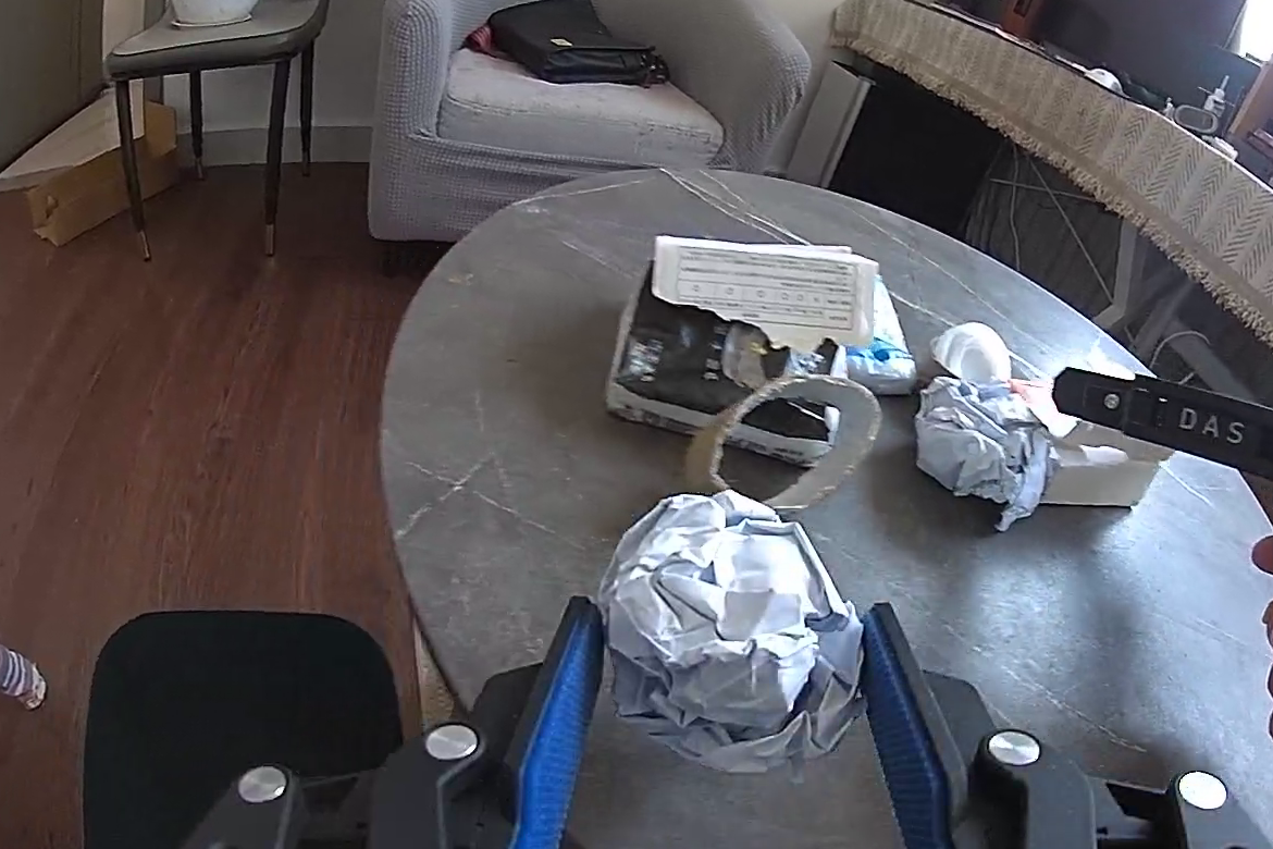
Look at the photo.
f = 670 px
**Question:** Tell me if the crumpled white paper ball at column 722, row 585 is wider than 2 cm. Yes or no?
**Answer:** Yes.

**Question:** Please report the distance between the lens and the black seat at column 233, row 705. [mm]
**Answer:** About 356 mm.

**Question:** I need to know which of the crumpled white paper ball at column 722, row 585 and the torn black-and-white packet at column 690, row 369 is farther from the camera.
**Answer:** The torn black-and-white packet.

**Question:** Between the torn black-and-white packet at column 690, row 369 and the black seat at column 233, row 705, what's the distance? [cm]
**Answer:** About 42.8 cm.

